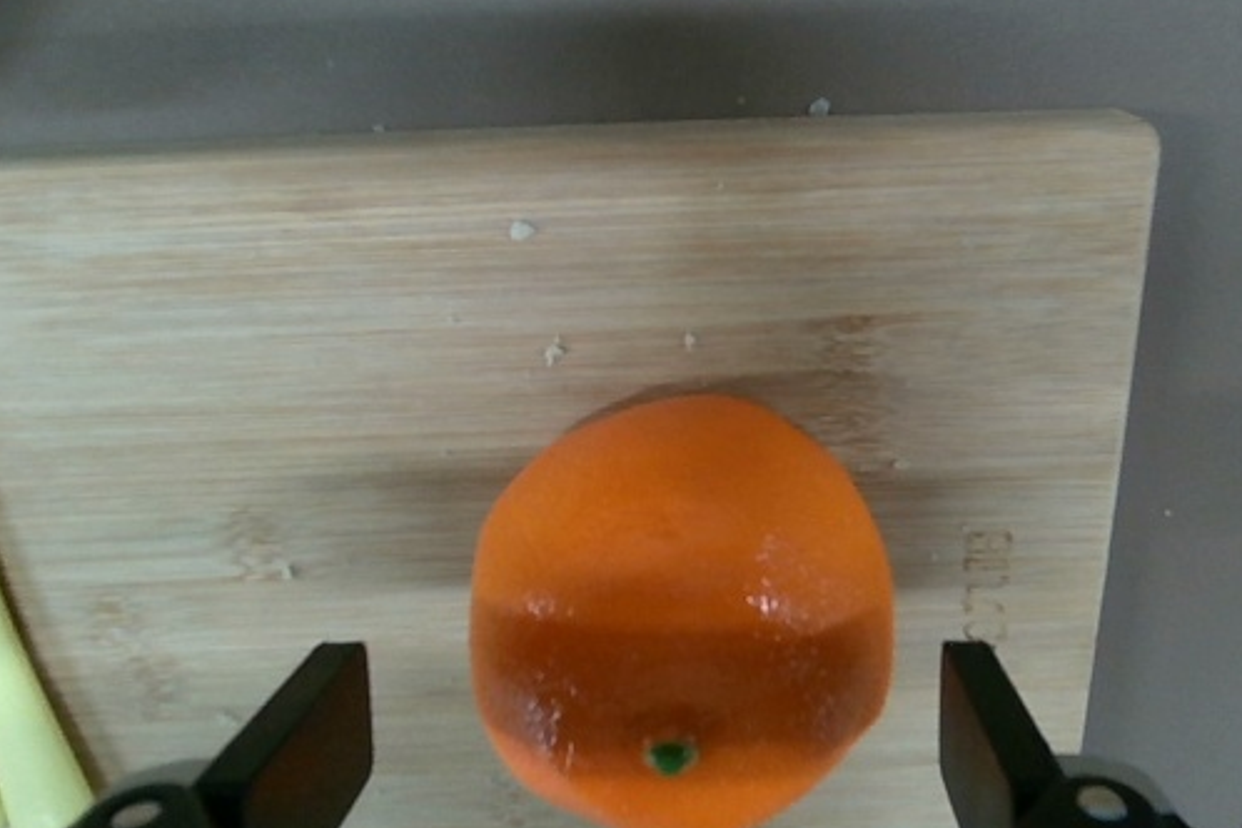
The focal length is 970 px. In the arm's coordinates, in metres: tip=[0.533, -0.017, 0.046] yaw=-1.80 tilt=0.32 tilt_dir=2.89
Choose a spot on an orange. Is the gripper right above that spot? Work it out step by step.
Orange: pixel (687, 584)
Spot straight below the gripper: (657, 662)
Offset right in the picture ≈ 0.006 m
Offset up in the picture ≈ 0.026 m
Picture right, in the arm's axes = (cos(yaw), sin(yaw)) = (cos(-1.80), sin(-1.80)) = (-0.227, -0.974)
Picture up, in the arm's axes = (-sin(yaw), cos(yaw)) = (0.974, -0.227)
Move = offset right * picture right + offset up * picture up = 0.006 * (-0.227, -0.974) + 0.026 * (0.974, -0.227) = (0.024, -0.012) m
Target = tip + move = (0.533, -0.017) + (0.024, -0.012) = (0.557, -0.029) m
Distance to move = sqrt(0.024^2 + (-0.012)^2) = 0.027 m
Lined up (within 0.02 m)? 0.027 >= 0.02, so no
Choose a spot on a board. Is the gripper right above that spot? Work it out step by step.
Board: pixel (248, 380)
Spot straight below the gripper: (657, 662)
Offset right in the picture ≈ -0.080 m
Offset up in the picture ≈ 0.036 m
Picture right, in the arm's axes = (cos(yaw), sin(yaw)) = (cos(-1.80), sin(-1.80)) = (-0.227, -0.974)
Picture up, in the arm's axes = (-sin(yaw), cos(yaw)) = (0.974, -0.227)
Move = offset right * picture right + offset up * picture up = -0.080 * (-0.227, -0.974) + 0.036 * (0.974, -0.227) = (0.053, 0.070) m
Target = tip + move = (0.533, -0.017) + (0.053, 0.070) = (0.586, 0.053) m
Distance to move = sqrt(0.053^2 + 0.070^2) = 0.088 m
Lined up (within 0.02 m)? 0.088 >= 0.02, so no
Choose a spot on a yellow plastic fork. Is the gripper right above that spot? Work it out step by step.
Yellow plastic fork: pixel (43, 786)
Spot straight below the gripper: (657, 662)
Offset right in the picture ≈ -0.143 m
Offset up in the picture ≈ -0.063 m
Picture right, in the arm's axes = (cos(yaw), sin(yaw)) = (cos(-1.80), sin(-1.80)) = (-0.227, -0.974)
Picture up, in the arm's axes = (-sin(yaw), cos(yaw)) = (0.974, -0.227)
Move = offset right * picture right + offset up * picture up = -0.143 * (-0.227, -0.974) + (-0.063) * (0.974, -0.227) = (-0.029, 0.154) m
Target = tip + move = (0.533, -0.017) + (-0.029, 0.154) = (0.504, 0.137) m
Distance to move = sqrt((-0.029)^2 + 0.154^2) = 0.157 m
Lined up (within 0.02 m)? 0.157 >= 0.02, so no
